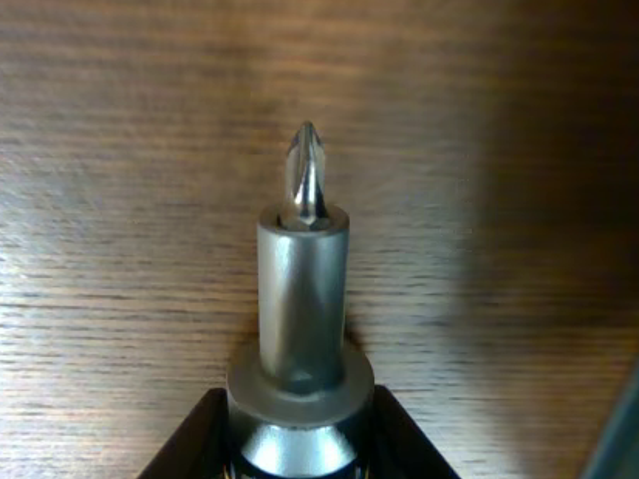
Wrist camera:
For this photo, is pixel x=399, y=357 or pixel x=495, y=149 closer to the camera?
pixel x=495, y=149
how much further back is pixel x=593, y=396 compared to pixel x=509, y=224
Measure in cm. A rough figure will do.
2
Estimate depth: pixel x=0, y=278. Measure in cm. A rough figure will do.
9
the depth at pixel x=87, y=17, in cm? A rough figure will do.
7
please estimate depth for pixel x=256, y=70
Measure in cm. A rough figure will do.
7
